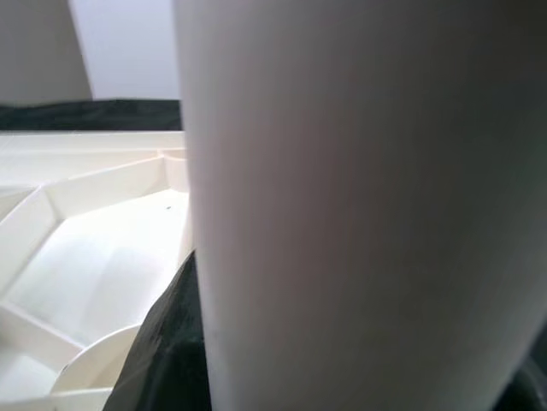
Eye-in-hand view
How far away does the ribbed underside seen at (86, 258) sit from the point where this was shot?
255 mm.
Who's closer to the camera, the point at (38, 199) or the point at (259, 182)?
The point at (259, 182).
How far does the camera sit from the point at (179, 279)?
75 mm.
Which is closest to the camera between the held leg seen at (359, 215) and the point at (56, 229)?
The held leg seen at (359, 215).
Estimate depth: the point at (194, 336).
66 mm.
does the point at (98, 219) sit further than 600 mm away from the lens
No.
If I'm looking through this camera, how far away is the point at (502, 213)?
52 mm.
